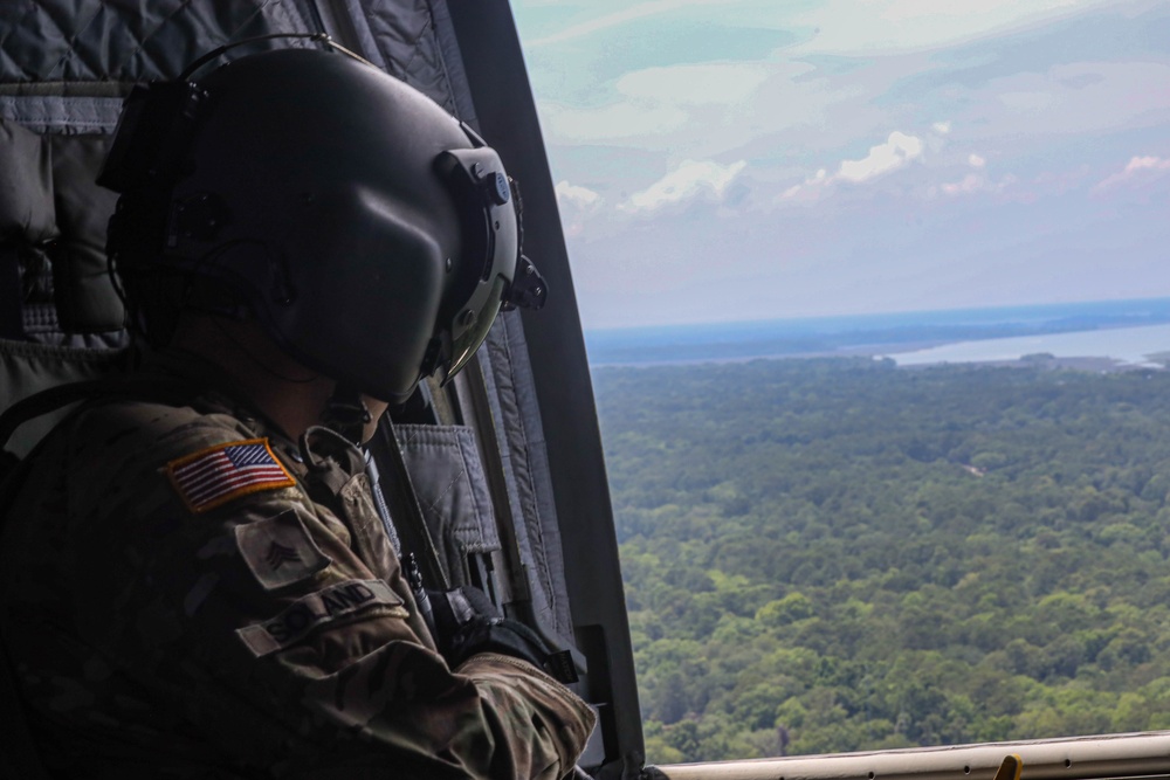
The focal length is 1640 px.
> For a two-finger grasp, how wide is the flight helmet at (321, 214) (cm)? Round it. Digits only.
23
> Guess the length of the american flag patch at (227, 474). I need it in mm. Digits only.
77
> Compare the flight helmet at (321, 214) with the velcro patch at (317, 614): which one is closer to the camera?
velcro patch
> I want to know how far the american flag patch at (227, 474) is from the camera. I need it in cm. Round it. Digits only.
112
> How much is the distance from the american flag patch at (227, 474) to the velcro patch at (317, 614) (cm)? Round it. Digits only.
12
